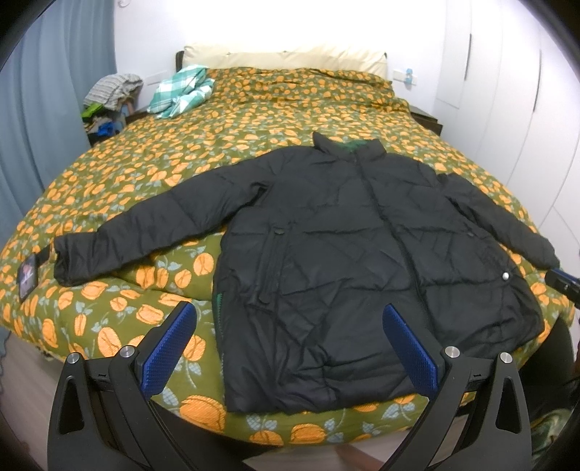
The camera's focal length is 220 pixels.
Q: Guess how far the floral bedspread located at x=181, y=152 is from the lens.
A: approx. 61.8cm
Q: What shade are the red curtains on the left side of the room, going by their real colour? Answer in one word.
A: Blue-grey
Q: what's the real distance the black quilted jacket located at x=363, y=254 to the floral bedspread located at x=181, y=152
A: approx. 62.4cm
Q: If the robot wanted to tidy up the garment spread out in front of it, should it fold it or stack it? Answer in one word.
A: Fold
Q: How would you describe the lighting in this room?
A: Bright and fairly even
